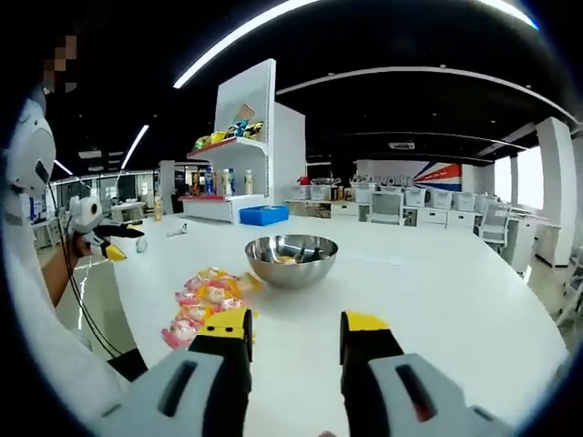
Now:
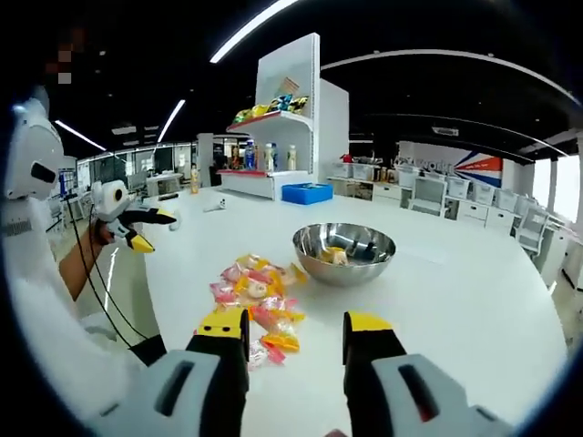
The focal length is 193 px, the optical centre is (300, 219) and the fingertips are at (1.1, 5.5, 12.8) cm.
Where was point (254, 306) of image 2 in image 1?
[214, 308]
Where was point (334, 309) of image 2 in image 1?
[288, 308]
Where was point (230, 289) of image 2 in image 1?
[192, 295]
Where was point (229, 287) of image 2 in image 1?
[191, 293]
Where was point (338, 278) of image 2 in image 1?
[288, 279]
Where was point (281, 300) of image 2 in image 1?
[238, 301]
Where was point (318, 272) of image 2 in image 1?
[268, 274]
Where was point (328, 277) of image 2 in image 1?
[279, 279]
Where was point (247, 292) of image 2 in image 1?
[208, 298]
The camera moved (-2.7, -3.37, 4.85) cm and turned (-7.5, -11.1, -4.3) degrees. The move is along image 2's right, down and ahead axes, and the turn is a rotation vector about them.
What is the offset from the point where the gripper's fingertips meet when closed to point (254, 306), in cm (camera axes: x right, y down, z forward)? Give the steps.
Same point in image 1: (214, 308)
Lens distortion: too large to triangulate
Estimated depth ≈ 28.6 cm
Right of the camera ≈ -7.5 cm
Down from the camera ≈ 14.3 cm
Offset = (right, down, depth) - fingertips = (-7.5, 14.3, 28.6) - (1.1, 5.5, 12.8) = (-8.6, 8.8, 15.8) cm
Between the fingers? no
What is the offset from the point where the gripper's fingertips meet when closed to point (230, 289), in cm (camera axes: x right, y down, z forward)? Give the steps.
Same point in image 1: (192, 295)
Lens distortion: too large to triangulate
Estimated depth ≈ 30.7 cm
Right of the camera ≈ -12.4 cm
Down from the camera ≈ 12.5 cm
Offset = (right, down, depth) - fingertips = (-12.4, 12.5, 30.7) - (1.1, 5.5, 12.8) = (-13.5, 7.0, 17.9) cm
Between the fingers? no
